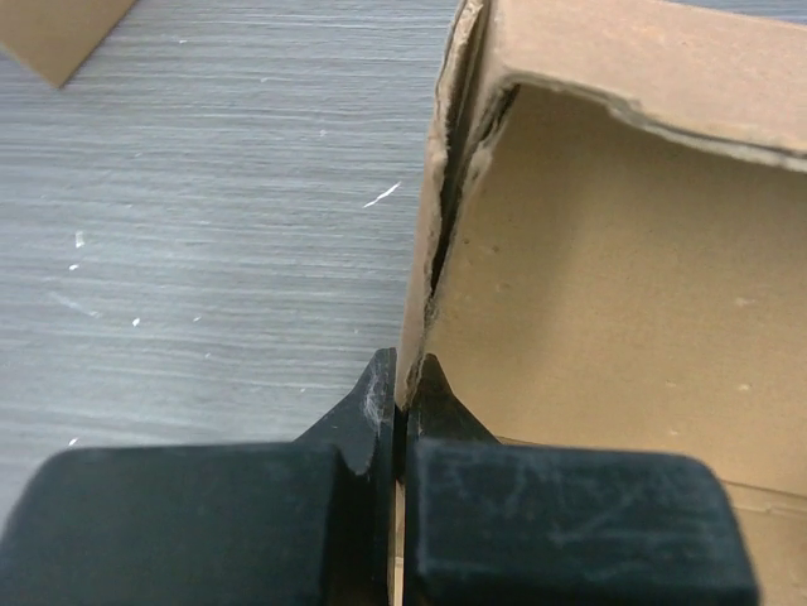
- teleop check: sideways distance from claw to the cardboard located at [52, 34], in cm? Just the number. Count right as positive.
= -21.3
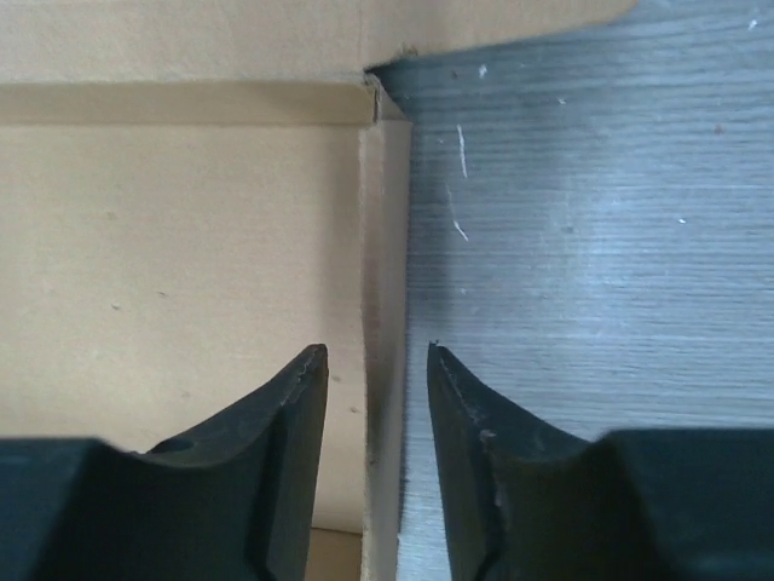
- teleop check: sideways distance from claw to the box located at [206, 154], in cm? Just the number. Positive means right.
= -6.0
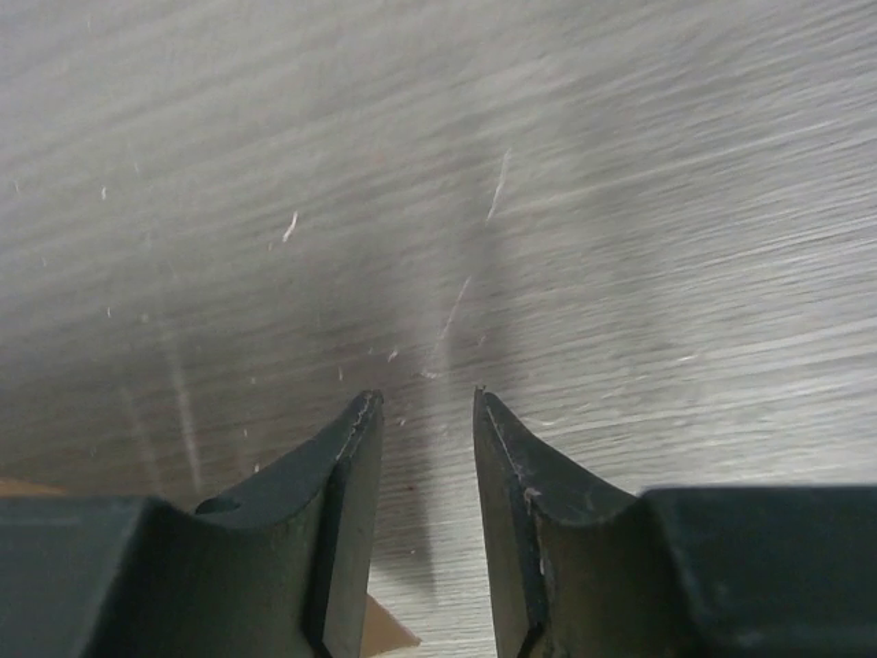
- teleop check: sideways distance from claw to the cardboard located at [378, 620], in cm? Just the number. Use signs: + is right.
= -2.1
